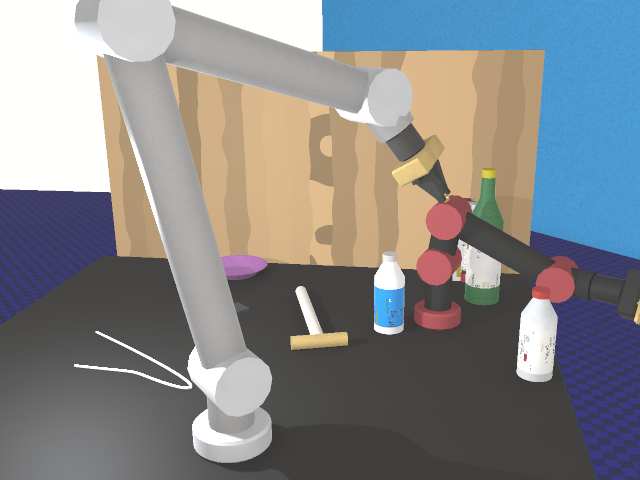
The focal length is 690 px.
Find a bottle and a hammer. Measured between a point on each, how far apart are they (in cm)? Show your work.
Bottle: at (389, 296), depth ≈ 138.7 cm
Hammer: at (314, 328), depth ≈ 138.4 cm
Offset in the image plane ≈ 16.3 cm
Depth offset = 138.7 − 138.4 = 0.3 cm
Straight-line distance = √(offset in the image plane² + depth offset²) = √(16.3² + 0.3²) = 16.3 cm
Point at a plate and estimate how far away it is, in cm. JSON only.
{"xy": [242, 266], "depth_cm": 181.3}
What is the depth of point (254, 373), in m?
0.985
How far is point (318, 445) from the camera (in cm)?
104.0
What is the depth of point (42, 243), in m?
4.862
